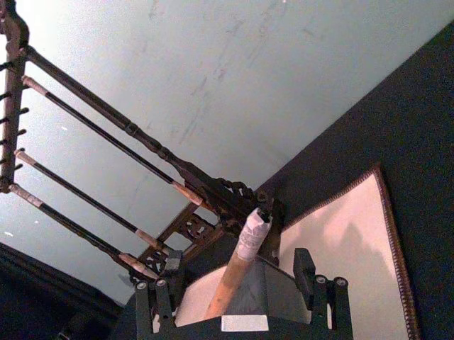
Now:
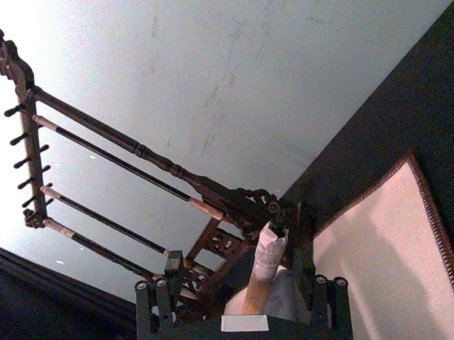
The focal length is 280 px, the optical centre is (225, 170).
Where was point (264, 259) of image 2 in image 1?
[249, 241]
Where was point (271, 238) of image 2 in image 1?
[257, 222]
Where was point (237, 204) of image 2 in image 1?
[217, 192]
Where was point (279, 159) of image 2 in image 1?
[256, 156]
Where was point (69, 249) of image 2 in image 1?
[23, 221]
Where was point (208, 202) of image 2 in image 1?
[190, 188]
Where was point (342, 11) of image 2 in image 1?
[335, 29]
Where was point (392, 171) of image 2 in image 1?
[360, 180]
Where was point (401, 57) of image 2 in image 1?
[378, 80]
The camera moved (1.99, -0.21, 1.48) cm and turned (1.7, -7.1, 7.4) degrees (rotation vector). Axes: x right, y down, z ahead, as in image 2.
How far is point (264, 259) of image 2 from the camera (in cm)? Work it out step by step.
Match in image 1: (249, 241)
Lens distortion: small
Corrected for the turn = (249, 241) rotated by (-1.7, 7.1, -7.4) degrees = (295, 245)
Shift in x = 295 - 264 = 31 px
Pixels from centre = 295 - 225 = 70 px
Depth = (focal length · move right - pixels from centre · move ahead) / shift = (280 · 1.99 - 70 · 1.48) / 31 = (557.2 - 103.6) / 31 = 453.6 / 31 = 14.6 cm
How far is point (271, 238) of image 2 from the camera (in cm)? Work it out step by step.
Match in image 1: (257, 222)
Lens distortion: small
Corrected for the turn = (257, 222) rotated by (-1.7, 7.1, -7.4) degrees = (300, 225)
Shift in x = 300 - 271 = 29 px
Pixels from centre = 300 - 225 = 75 px
Depth = (focal length · move right - pixels from centre · move ahead) / shift = (280 · 1.99 - 75 · 1.48) / 29 = (557.2 - 111) / 29 = 446.2 / 29 = 15.4 cm
